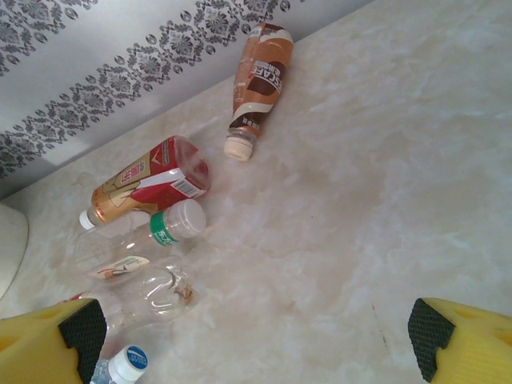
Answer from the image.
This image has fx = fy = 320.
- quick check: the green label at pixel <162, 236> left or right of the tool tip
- Left.
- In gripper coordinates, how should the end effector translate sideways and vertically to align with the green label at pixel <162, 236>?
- 10.0 cm left; 11.3 cm down.
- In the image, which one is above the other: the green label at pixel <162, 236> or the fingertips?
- The green label at pixel <162, 236>.
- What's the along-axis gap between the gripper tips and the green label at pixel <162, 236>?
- About 21.5 cm.
